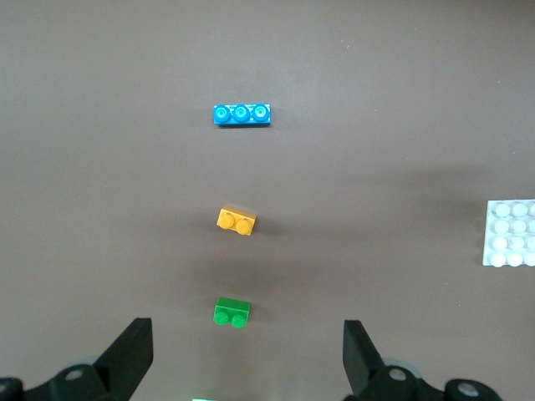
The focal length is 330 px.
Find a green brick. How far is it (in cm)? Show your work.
Position in the image: (231, 311)
Opposite edges: (214, 309), (247, 316)
Apparent span = sqrt((247 - 214)^2 + (316 - 309)^2) = 34 px
Physical span: about 6.1 cm
Distance from the camera = focal length * physical span / apparent span = 330 * 6.1 / 34 = 59.2 cm
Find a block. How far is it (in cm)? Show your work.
Position in the image: (510, 230)
Opposite edges: (508, 200), (508, 265)
Apparent span = 265 - 200 = 65 px
Physical span: about 12.8 cm
Distance from the camera = focal length * physical span / apparent span = 330 * 12.8 / 65 = 65.0 cm
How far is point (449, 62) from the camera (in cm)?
55.9
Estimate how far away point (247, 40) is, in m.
0.551
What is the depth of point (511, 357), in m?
0.658
